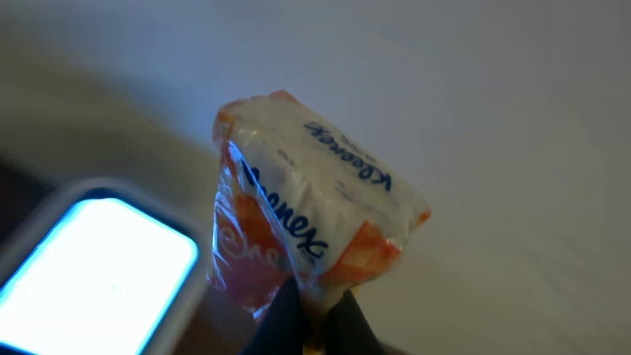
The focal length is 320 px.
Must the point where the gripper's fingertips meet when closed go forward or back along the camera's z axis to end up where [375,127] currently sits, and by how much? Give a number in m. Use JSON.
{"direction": "forward", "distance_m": 0.092}

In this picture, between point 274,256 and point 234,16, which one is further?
point 234,16

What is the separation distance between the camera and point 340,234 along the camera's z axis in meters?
0.077

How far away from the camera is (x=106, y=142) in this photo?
197 mm

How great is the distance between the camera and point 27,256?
5.90 inches

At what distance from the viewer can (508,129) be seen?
17.6 cm

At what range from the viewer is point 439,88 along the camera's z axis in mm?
167

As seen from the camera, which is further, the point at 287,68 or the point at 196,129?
the point at 196,129

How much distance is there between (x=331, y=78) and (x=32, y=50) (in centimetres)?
17.4

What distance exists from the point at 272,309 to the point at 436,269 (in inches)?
8.57

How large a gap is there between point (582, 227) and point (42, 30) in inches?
13.90

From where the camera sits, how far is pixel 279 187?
0.083m

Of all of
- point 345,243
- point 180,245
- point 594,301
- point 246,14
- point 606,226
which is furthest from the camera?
point 594,301

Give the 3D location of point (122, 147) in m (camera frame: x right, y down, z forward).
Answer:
(-0.119, -0.018, 0.199)

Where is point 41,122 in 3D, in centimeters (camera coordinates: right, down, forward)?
(-16.2, -3.2, 18.9)

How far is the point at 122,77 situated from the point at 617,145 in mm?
283

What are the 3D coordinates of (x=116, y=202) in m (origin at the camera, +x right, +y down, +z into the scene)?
(-0.109, 0.015, 0.176)

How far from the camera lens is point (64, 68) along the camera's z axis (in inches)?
7.40

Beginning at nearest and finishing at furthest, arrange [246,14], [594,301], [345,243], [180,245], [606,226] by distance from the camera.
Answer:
[345,243] → [246,14] → [180,245] → [606,226] → [594,301]

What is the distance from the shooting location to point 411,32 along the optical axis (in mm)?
152

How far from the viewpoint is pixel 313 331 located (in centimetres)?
7.7

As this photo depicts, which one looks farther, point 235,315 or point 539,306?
point 539,306

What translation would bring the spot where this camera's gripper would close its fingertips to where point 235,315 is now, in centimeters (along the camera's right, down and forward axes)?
(-4.6, 4.8, 9.5)

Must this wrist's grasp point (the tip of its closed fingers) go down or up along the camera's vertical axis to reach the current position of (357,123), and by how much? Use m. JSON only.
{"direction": "up", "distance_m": 0.065}

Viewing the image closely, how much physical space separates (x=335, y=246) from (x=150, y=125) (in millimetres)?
175

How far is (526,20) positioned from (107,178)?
227mm

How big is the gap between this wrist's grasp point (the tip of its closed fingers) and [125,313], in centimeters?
12.0
